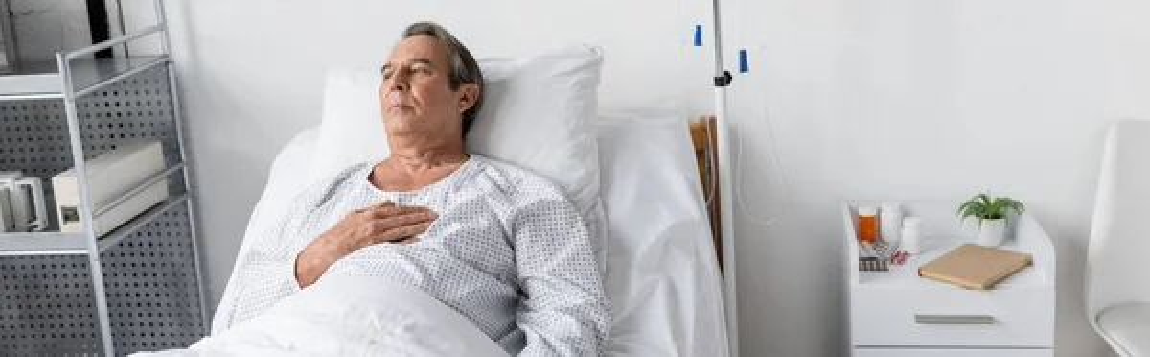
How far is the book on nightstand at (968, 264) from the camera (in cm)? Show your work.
Endpoints: (918, 274), (1032, 261)
True size ≈ 21.4 cm
Size in the image = √((1032 - 918)² + (274 - 261)²) = 115 px
Focal length ≈ 1380 px
Distance = focal length × true size / size in the image = 1380 × 21.4 / 115 = 256.8 cm
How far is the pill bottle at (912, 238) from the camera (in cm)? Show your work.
Endpoints: (911, 216), (911, 253)
True size ≈ 7.4 cm
Size in the image = 253 - 216 = 37 px
Distance = focal length × true size / size in the image = 1380 × 7.4 / 37 = 276.0 cm
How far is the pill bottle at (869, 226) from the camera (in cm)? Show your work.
Endpoints: (867, 206), (868, 242)
True size ≈ 7.2 cm
Size in the image = √((868 - 867)² + (242 - 206)²) = 36 px
Distance = focal length × true size / size in the image = 1380 × 7.2 / 36 = 276.0 cm
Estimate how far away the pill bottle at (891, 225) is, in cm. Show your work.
Endpoints: (891, 202), (891, 243)
True size ≈ 8.4 cm
Size in the image = 243 - 202 = 41 px
Distance = focal length × true size / size in the image = 1380 × 8.4 / 41 = 282.7 cm
